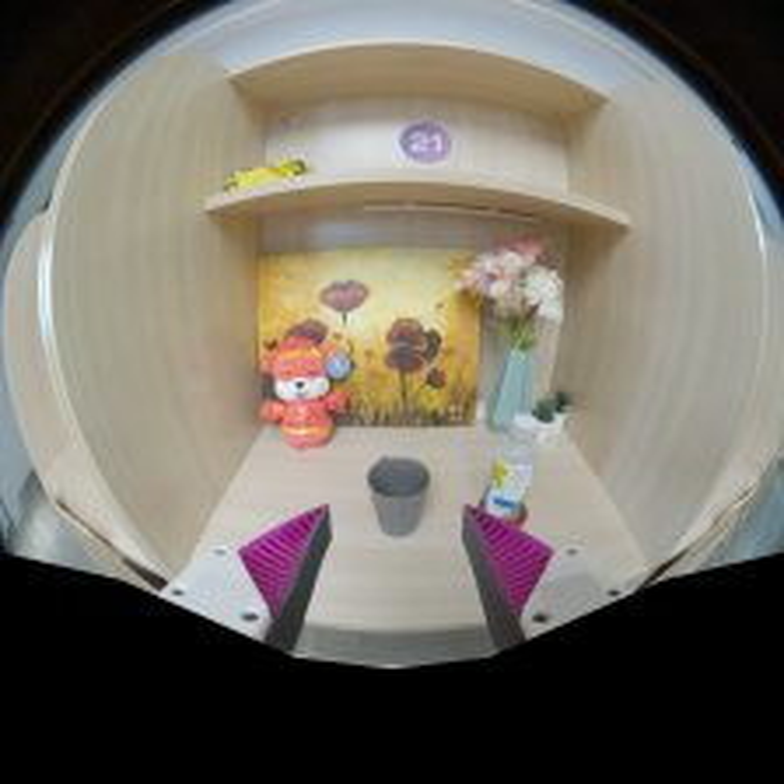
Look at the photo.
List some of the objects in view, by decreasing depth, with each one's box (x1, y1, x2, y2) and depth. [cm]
poppy flower painting: [259, 248, 480, 427], 64.9 cm
small green potted plant: [553, 392, 574, 434], 64.0 cm
small green potted plant: [532, 399, 556, 444], 61.8 cm
teal vase: [486, 350, 532, 430], 61.7 cm
red plush toy: [259, 340, 350, 452], 57.6 cm
purple round sticker: [399, 122, 452, 164], 49.8 cm
flower bouquet: [455, 238, 564, 430], 47.6 cm
gray cup: [368, 458, 430, 536], 46.5 cm
clear plastic bottle: [483, 413, 539, 518], 38.6 cm
yellow package: [224, 161, 315, 189], 37.2 cm

